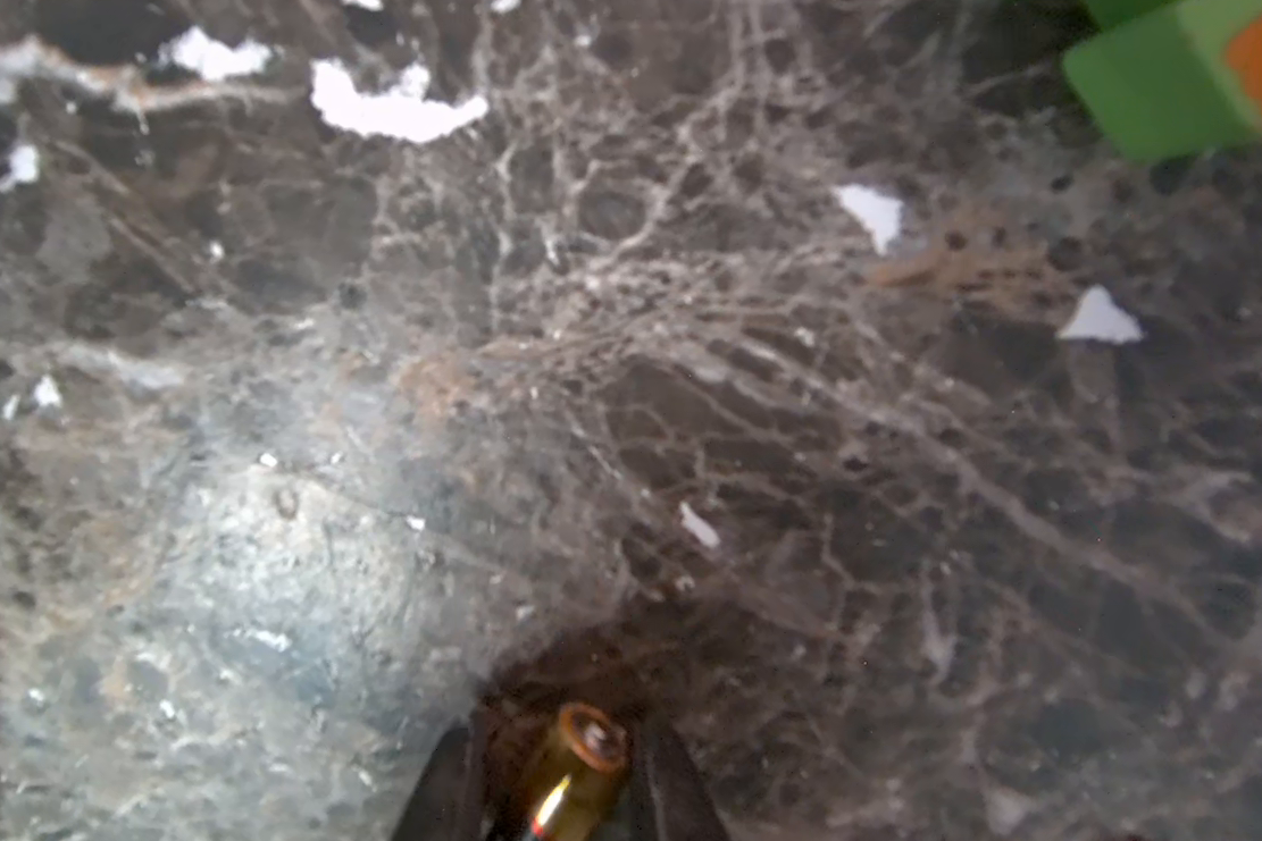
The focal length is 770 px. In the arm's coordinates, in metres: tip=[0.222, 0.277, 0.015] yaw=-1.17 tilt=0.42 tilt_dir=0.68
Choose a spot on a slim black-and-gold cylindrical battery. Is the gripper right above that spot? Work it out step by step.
Slim black-and-gold cylindrical battery: pixel (575, 791)
Going straight down, the gripper lands at: (541, 767)
Error right in the picture: about 0.005 m
Error up in the picture: about 0.001 m
Picture right, in the arm's axes = (cos(yaw), sin(yaw)) = (cos(-1.17), sin(-1.17)) = (0.390, -0.921)
Picture up, in the arm's axes = (-sin(yaw), cos(yaw)) = (0.921, 0.390)
Move = error right * picture right + error up * picture up = 0.005 * (0.390, -0.921) + 0.001 * (0.921, 0.390) = (0.003, -0.004) m
Goal = tip + move = (0.222, 0.277) + (0.003, -0.004) = (0.225, 0.273) m
Distance to move = sqrt(0.003^2 + (-0.004)^2) = 0.005 m
Lined up (within 0.02 m)? 0.005 < 0.02, so yes
